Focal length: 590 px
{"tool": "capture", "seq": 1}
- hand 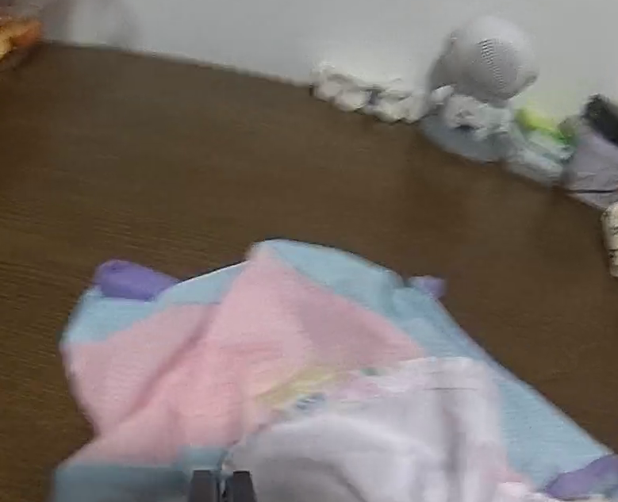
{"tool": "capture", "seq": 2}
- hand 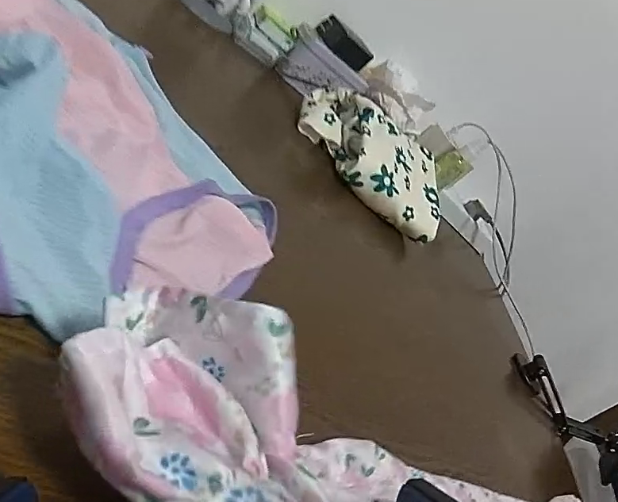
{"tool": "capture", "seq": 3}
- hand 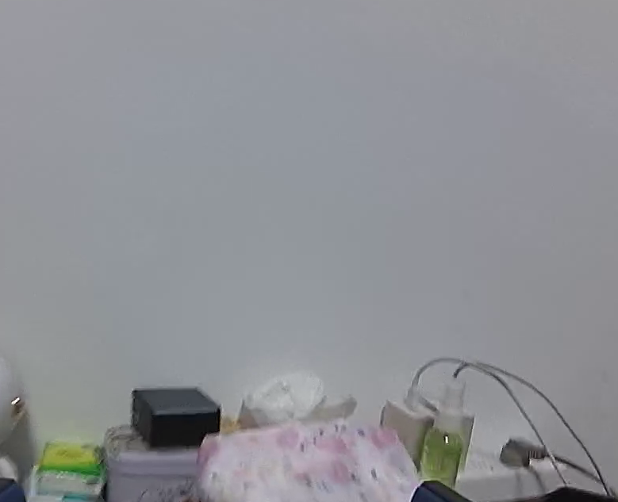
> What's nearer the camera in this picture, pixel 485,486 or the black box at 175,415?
The black box at 175,415.
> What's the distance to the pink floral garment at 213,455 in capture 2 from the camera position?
The depth is 15.4 cm.
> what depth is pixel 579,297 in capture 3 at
It's 59.6 cm away.
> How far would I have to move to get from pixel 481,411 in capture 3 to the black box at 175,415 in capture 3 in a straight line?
Around 29.9 cm, point to point.
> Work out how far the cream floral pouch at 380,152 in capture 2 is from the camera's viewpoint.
Its depth is about 58.2 cm.
